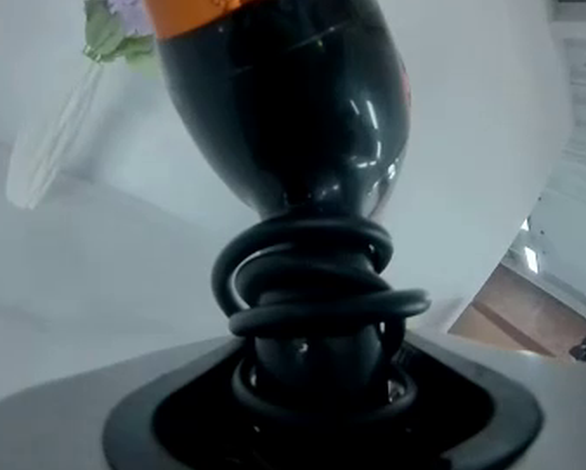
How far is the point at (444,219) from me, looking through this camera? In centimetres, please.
Depth: 97.0 cm.

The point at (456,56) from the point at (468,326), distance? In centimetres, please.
134.0 cm

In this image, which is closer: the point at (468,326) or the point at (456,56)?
Closer: the point at (456,56)

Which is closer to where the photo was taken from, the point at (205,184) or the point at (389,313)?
The point at (389,313).

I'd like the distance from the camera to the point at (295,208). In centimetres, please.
Estimated at 9.2 cm.

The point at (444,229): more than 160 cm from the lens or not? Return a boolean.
false

